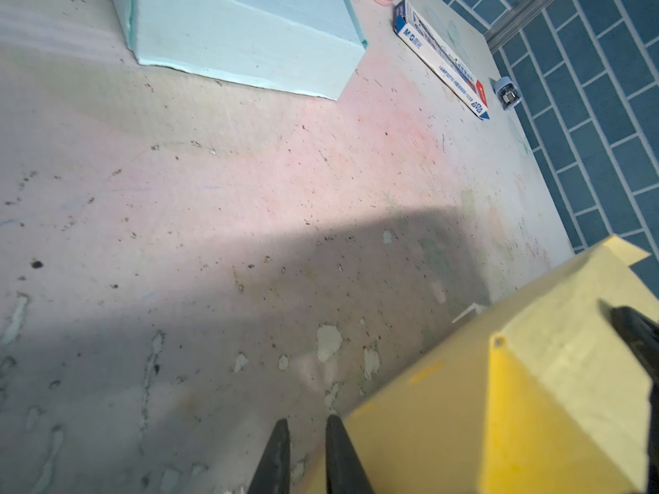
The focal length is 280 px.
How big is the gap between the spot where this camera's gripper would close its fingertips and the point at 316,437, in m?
0.06

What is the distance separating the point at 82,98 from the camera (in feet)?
0.41

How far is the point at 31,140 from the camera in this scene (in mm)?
106

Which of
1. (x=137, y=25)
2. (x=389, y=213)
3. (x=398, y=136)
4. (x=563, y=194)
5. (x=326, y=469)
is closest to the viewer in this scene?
(x=326, y=469)

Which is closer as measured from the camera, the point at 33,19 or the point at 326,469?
the point at 326,469

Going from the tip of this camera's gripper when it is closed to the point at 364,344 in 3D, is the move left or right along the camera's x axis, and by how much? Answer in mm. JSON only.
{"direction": "right", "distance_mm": 30}

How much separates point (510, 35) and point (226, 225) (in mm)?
853

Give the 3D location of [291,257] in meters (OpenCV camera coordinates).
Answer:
(-0.024, 0.007, 0.165)

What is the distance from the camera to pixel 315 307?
16.4cm

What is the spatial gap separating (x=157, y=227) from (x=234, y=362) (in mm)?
69

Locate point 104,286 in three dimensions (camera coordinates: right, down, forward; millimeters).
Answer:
(-92, 15, 104)

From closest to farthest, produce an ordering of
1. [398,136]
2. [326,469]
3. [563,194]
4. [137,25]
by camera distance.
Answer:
1. [326,469]
2. [137,25]
3. [398,136]
4. [563,194]

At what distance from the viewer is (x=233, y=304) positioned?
0.439ft

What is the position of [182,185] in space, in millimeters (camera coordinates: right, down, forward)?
(-76, -29, 138)

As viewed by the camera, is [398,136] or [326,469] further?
[398,136]

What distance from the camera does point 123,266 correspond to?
11.1 cm

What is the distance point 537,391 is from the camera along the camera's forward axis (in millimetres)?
73

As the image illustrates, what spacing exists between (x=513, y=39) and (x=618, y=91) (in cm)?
24.0

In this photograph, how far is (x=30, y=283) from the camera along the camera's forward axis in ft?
0.30

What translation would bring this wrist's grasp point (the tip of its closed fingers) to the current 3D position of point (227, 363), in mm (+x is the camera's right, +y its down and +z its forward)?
(-40, -7, 33)

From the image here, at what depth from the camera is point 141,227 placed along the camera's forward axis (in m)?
0.12

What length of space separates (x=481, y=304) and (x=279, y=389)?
0.23 meters

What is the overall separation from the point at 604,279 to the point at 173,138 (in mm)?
221

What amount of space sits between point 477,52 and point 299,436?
0.71 m

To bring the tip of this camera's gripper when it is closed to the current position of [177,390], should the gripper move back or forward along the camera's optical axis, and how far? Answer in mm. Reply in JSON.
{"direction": "forward", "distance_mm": 18}

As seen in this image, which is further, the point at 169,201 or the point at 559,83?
the point at 559,83

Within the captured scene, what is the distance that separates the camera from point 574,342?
0.303ft
